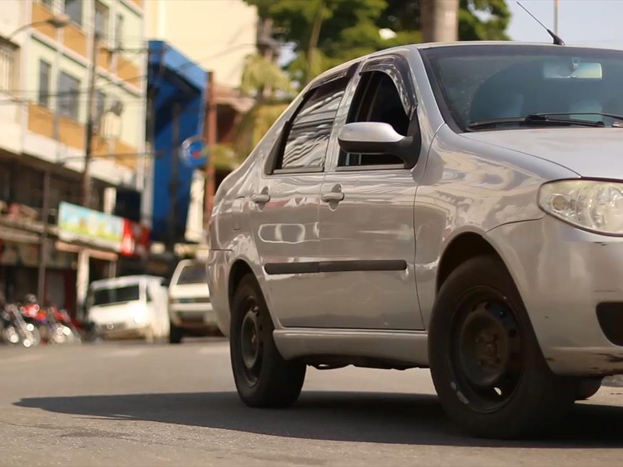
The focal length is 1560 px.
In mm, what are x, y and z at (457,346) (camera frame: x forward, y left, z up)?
(6135, -575, -443)

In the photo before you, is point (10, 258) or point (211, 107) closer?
point (10, 258)

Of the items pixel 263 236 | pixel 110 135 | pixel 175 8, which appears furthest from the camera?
pixel 110 135

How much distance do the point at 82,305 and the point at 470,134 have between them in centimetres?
3967

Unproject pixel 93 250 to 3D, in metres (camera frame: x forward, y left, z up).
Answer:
(46.81, 6.51, -0.49)

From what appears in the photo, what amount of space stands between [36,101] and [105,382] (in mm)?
29453

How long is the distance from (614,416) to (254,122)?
1516 inches

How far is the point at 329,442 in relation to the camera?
20.5 feet

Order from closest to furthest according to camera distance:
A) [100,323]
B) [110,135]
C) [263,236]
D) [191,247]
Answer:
[263,236]
[100,323]
[110,135]
[191,247]

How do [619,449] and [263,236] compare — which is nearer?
[619,449]

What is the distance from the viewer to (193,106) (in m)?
56.9

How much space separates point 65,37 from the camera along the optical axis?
4278 cm

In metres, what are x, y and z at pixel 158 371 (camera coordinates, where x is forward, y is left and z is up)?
(14.13, 1.38, -1.24)

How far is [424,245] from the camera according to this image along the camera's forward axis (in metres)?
6.46

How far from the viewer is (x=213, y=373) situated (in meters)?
13.7

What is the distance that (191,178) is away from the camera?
191 feet

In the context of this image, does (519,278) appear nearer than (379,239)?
Yes

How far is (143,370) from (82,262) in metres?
32.3

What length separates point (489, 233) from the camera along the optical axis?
5.88 m

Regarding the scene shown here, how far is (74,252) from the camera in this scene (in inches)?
1810

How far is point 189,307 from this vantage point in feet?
102

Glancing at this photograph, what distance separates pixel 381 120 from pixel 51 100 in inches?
1396

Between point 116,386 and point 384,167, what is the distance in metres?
4.90
